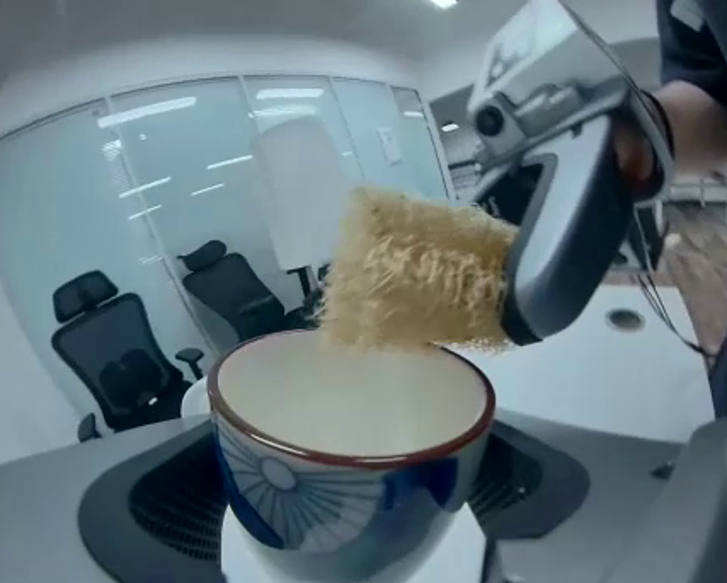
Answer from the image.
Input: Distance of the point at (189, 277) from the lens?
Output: around 130 cm
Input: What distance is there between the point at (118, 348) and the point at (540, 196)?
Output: around 162 cm
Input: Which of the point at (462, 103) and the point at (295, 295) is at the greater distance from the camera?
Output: the point at (462, 103)
